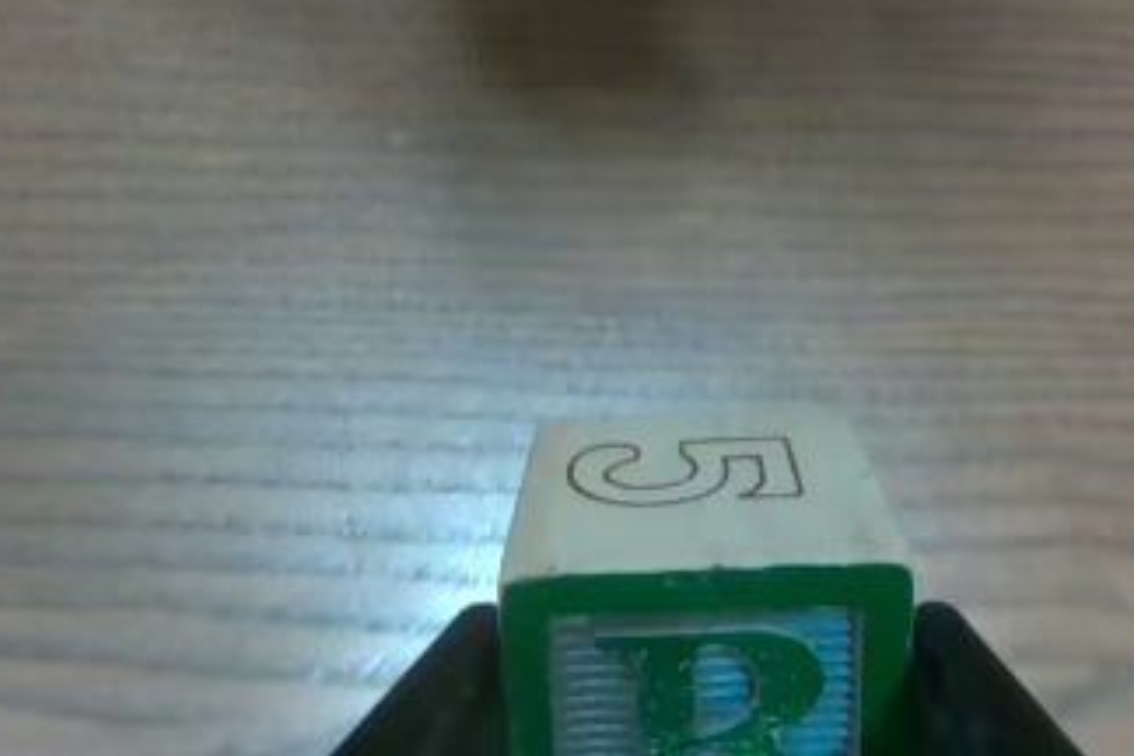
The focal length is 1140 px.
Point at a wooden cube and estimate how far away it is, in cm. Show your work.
Pixel: (705, 579)
Edges: (506, 660), (908, 635)
Apparent size = √((908 − 506)² + (660 − 635)²) = 403 px
Real size ≈ 2.9 cm
Depth = focal length × real size / apparent size = 1140 × 2.9 / 403 = 8.2 cm
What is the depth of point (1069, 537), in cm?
20.5
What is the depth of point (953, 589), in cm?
20.4
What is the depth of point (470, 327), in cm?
18.8
